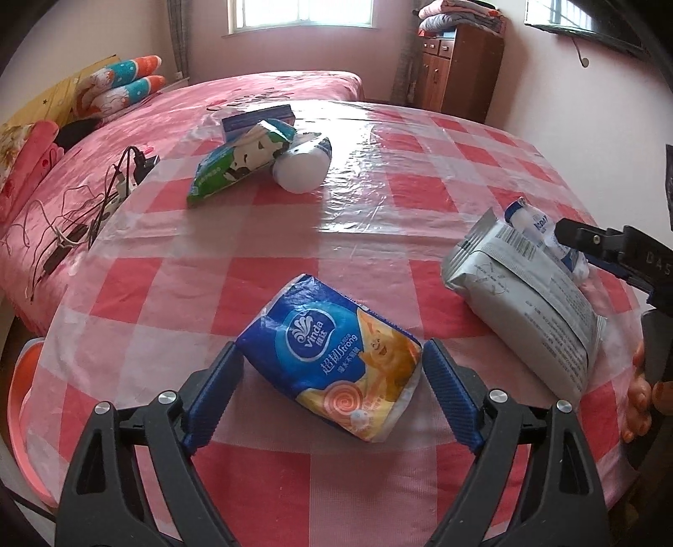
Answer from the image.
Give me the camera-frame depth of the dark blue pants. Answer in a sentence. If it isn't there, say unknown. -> unknown
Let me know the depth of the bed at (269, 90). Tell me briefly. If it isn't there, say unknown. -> 81.6 cm or so.
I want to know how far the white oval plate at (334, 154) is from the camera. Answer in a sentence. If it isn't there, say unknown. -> unknown
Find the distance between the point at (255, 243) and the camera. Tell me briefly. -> Approximately 16.7 cm.
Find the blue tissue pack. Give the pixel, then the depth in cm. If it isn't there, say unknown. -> (332, 357), 10.0 cm
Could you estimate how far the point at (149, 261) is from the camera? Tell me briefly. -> Approximately 15.5 cm.
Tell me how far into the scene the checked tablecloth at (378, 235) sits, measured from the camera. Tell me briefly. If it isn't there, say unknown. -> Maybe 17.3 cm.
